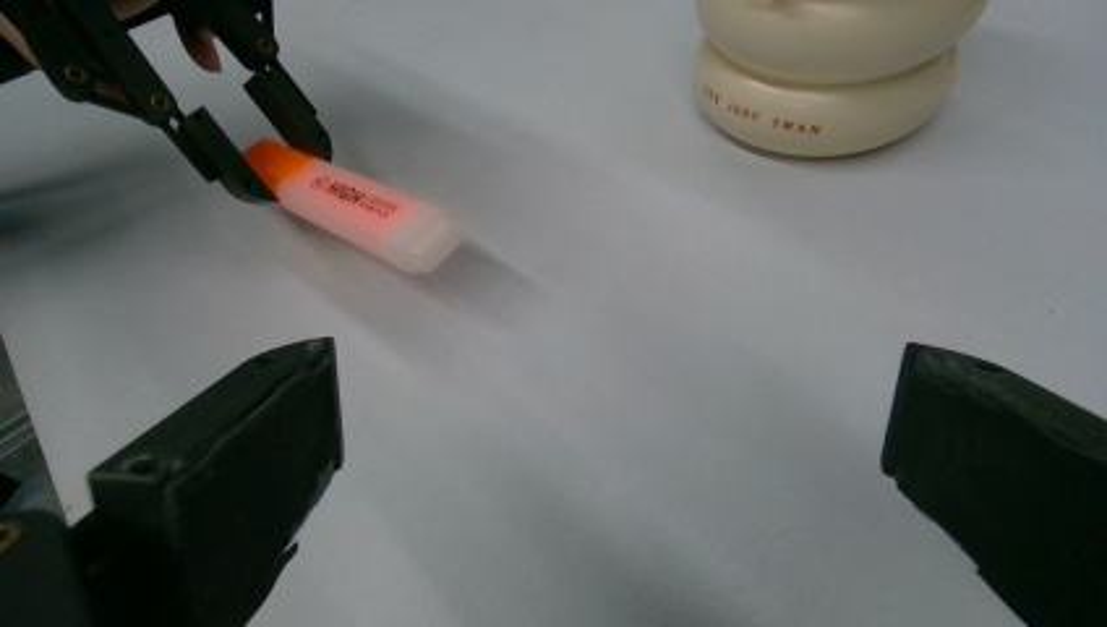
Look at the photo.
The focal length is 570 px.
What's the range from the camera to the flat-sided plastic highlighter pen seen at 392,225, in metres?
Roughly 0.188 metres.
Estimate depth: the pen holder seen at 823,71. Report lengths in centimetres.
Roughly 19.7 centimetres.
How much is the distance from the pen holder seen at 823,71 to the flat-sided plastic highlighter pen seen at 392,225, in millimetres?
Roughly 158 millimetres.
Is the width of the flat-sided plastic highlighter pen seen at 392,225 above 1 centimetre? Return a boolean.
True
